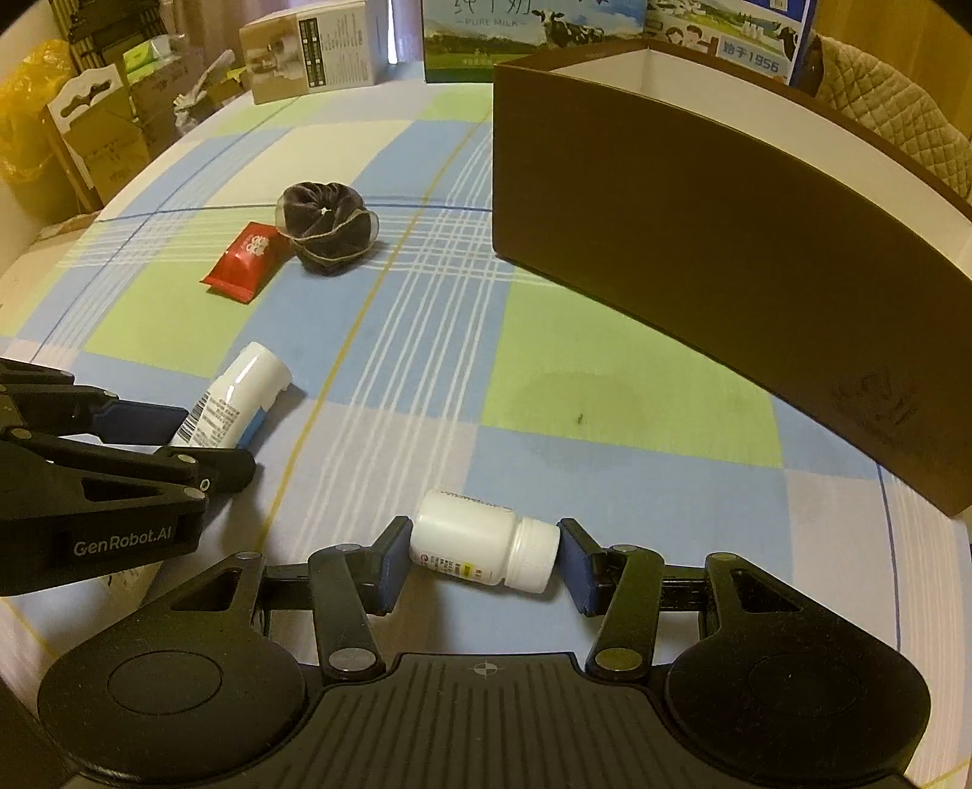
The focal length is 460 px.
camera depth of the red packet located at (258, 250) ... 246mm
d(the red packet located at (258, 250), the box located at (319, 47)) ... 423mm
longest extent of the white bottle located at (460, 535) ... 42mm
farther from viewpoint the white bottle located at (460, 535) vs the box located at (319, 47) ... The box
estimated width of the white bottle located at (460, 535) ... 23mm
